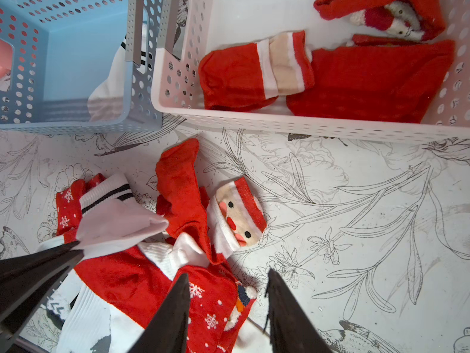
Operator: How far is the fingertip position from the white basket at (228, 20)? I need it in millimetres.
Robot: ~309 millimetres.
